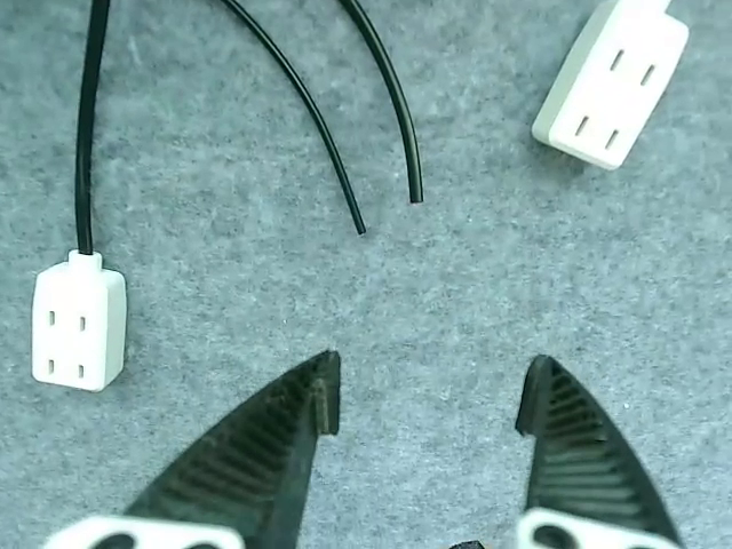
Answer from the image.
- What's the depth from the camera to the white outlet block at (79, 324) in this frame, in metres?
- ~0.202 m.
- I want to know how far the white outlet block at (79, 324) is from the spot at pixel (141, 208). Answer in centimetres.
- ~5.1 cm.
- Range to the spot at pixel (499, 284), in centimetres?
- ~21.6 cm.
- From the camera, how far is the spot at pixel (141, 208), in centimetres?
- ~20.6 cm.
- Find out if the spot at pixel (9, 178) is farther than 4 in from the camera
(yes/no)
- Yes.
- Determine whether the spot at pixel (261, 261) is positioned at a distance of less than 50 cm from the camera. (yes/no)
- Yes.
